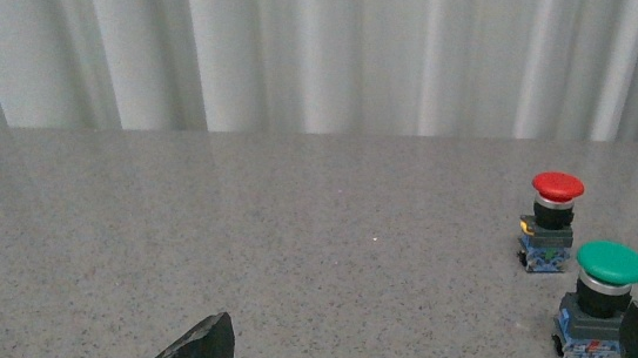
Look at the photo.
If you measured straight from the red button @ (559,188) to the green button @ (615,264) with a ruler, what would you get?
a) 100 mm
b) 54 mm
a) 100 mm
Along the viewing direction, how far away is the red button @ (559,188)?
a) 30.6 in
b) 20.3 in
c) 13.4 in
c) 13.4 in
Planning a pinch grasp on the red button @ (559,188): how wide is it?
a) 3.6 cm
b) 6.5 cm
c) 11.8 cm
a) 3.6 cm
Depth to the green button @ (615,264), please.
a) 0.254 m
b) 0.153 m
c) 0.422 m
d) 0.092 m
a) 0.254 m
